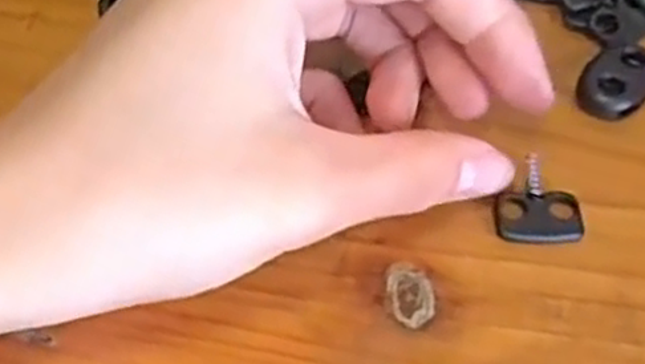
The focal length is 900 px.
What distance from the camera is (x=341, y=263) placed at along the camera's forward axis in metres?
0.20

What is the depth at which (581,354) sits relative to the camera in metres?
0.19

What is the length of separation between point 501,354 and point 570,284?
2.2 centimetres

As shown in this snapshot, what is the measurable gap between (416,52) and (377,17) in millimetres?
12

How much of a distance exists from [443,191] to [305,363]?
45mm

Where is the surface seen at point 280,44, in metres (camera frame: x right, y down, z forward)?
(-0.008, -0.024, 0.159)

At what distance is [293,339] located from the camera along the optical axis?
185 mm

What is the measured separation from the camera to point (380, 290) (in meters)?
0.19

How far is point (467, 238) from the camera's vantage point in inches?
7.87

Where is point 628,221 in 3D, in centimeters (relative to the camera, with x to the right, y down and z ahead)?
(6.5, 0.8, 20.4)

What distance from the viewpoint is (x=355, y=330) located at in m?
0.19

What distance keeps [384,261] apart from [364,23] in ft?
0.18

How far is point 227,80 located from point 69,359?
7.1cm

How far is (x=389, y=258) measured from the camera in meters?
0.20

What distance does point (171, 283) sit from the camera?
0.15 meters

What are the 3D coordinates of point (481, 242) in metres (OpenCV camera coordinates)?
(0.033, 0.013, 0.199)

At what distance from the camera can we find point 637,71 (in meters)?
0.22
